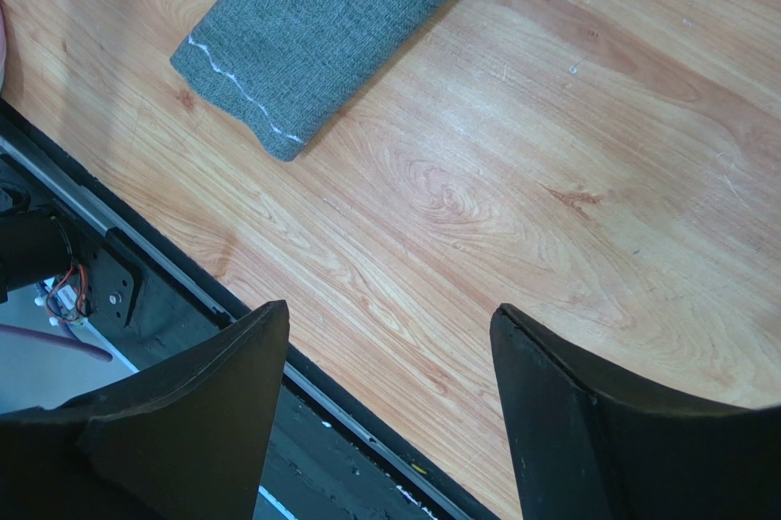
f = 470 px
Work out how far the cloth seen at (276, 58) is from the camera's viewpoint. 24.6cm.
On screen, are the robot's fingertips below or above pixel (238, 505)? The robot's fingertips appear above pixel (238, 505) in the picture.
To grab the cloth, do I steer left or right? I'm going with left.
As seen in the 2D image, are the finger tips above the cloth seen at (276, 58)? No.
